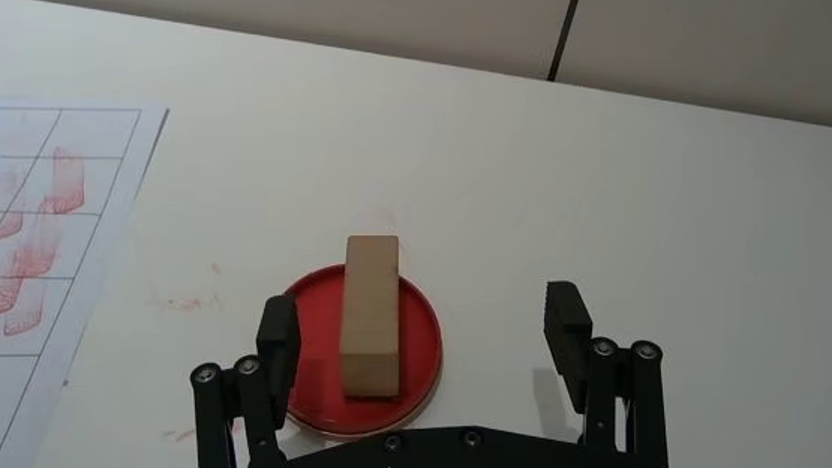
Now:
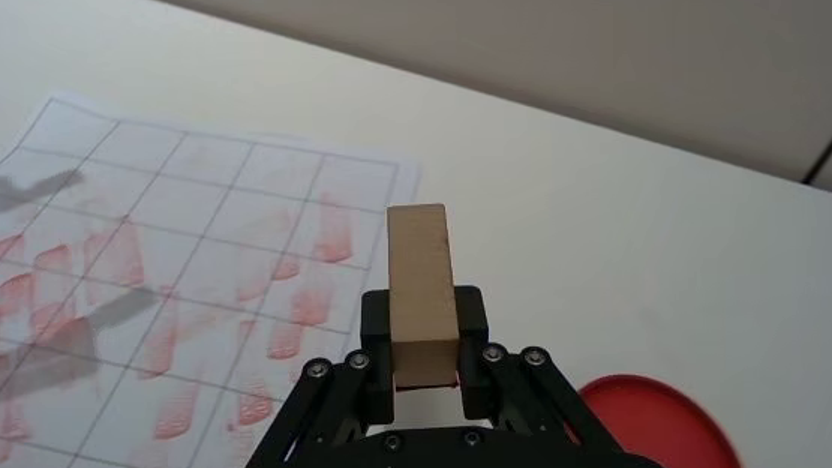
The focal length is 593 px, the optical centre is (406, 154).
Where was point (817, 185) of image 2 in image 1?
[560, 80]
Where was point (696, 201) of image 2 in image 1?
[440, 107]
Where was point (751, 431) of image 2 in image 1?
[471, 300]
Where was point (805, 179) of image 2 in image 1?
[549, 75]
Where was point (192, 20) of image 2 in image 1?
out of view
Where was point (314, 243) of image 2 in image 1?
[42, 198]
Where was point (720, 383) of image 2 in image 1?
[446, 264]
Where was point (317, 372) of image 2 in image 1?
on the gripper
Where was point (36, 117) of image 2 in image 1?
out of view
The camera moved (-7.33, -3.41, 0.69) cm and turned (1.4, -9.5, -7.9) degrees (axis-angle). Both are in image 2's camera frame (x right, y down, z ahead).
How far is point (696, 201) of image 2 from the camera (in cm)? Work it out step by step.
In image 1: (440, 107)
Lens distortion: small
Without the rotation = (440, 107) rotated by (-1.4, 9.5, 7.9) degrees = (545, 133)
Shift in x = 545 - 696 = -151 px
Pixels from centre = 545 - 406 = 139 px
Depth = (focal length · move right - pixels from centre · move ahead) / shift = (593 · (-7.33) - 139 · 0.69) / (-151) = (-4346.69 - 95.91) / (-151) = -4442.6 / (-151) = 29.4 cm
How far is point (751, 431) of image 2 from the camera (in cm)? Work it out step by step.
In image 1: (471, 300)
Lens distortion: small
Without the rotation = (471, 300) rotated by (-1.4, 9.5, 7.9) degrees = (551, 335)
Shift in x = 551 - 751 = -200 px
Pixels from centre = 551 - 406 = 145 px
Depth = (focal length · move right - pixels from centre · move ahead) / shift = (593 · (-7.33) - 145 · 0.69) / (-200) = (-4346.69 - 100.05) / (-200) = -4446.74 / (-200) = 22.2 cm
